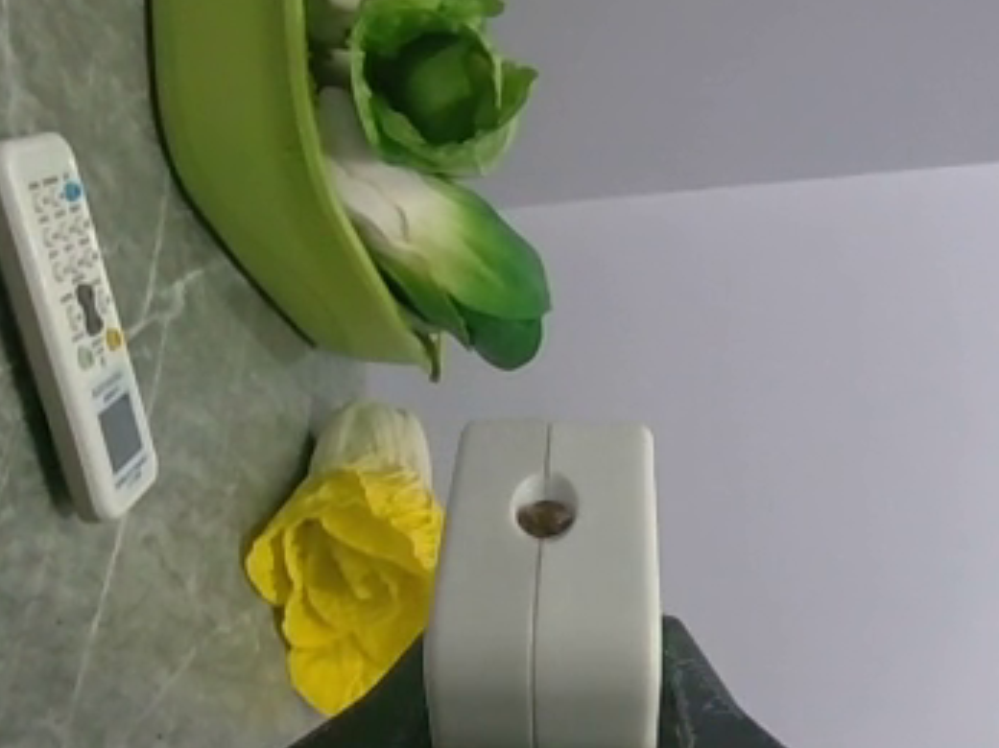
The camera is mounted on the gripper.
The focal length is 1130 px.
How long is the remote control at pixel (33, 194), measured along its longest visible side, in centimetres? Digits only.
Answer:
13.0
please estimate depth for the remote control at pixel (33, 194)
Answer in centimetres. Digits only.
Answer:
36.3
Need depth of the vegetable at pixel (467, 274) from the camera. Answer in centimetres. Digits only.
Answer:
64.2
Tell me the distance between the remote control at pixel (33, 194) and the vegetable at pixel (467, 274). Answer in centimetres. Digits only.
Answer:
30.0
